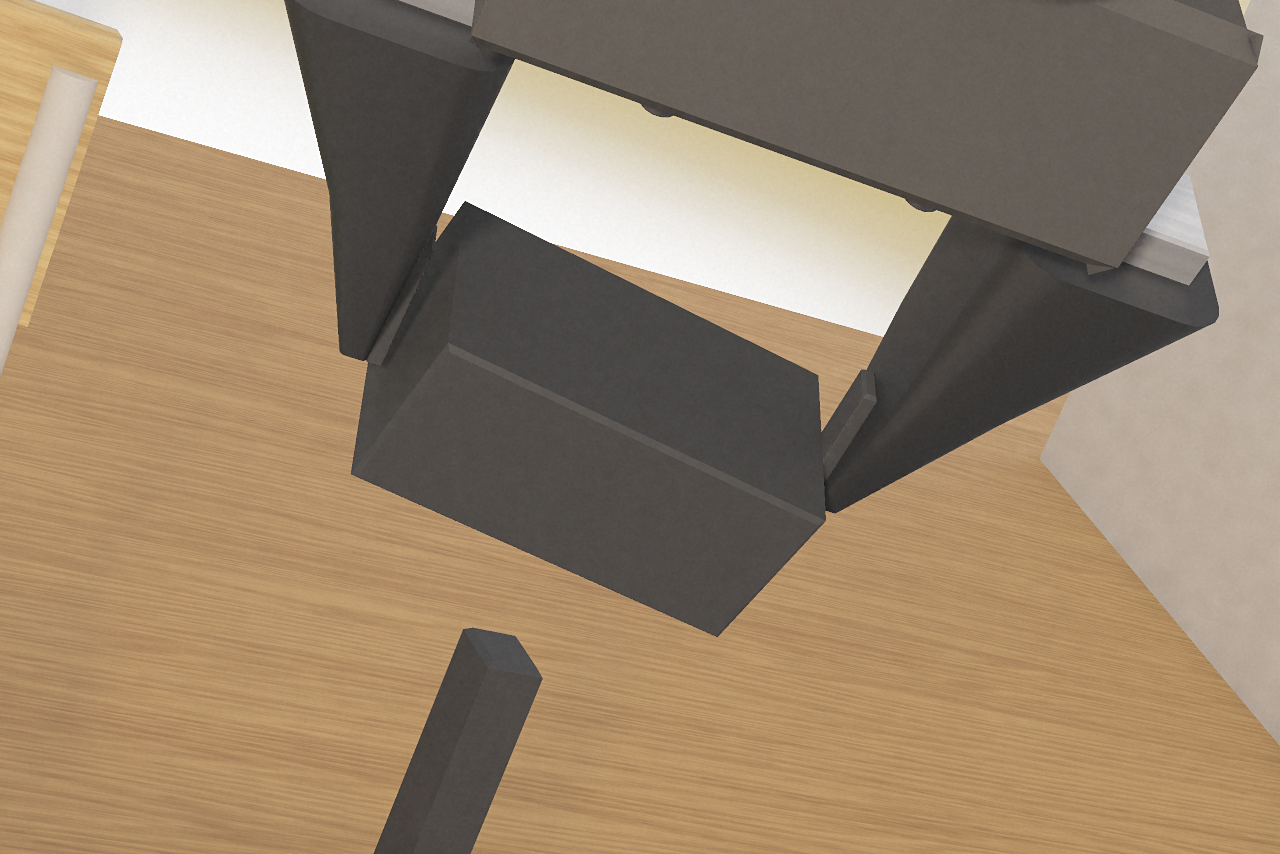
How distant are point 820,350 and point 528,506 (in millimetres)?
5068

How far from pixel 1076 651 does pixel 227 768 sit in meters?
1.88

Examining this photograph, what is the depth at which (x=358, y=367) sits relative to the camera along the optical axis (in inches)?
157.93

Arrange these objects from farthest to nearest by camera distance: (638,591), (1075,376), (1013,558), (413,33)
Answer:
(1013,558), (638,591), (1075,376), (413,33)

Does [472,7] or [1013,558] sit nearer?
[472,7]

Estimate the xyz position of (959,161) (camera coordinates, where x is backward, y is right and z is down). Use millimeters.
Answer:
(-288, 37, -30)

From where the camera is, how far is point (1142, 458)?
478.1 centimetres

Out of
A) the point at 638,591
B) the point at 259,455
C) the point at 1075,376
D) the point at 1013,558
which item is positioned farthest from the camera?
the point at 1013,558

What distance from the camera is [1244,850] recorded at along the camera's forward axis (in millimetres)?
3499

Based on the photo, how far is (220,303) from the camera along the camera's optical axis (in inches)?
159.36

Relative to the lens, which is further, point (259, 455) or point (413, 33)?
point (259, 455)

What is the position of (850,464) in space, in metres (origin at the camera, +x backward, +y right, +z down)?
(-0.343, 0.029, 0.005)

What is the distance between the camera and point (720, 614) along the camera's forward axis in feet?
1.14

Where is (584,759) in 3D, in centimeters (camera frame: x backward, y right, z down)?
(-293.1, -6.5, 38.8)

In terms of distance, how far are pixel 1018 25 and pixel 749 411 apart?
0.09 meters

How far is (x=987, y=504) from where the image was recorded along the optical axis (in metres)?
4.72

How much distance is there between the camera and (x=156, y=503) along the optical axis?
10.364ft

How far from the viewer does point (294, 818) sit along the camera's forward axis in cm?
252.6

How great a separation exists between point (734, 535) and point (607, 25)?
0.285 ft

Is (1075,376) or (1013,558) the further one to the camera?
(1013,558)

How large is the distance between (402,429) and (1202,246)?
0.10 meters

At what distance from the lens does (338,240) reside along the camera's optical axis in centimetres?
31.5
